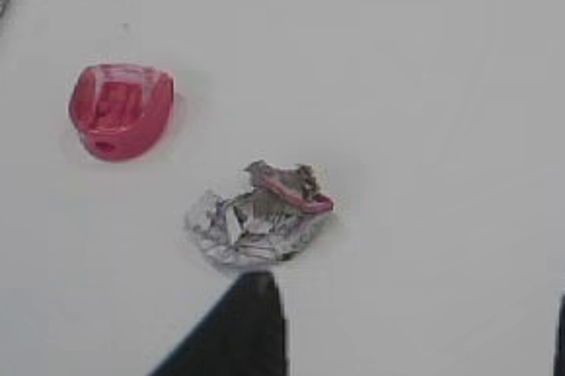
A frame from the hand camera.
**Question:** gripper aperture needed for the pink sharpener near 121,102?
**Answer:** 1.5 in.

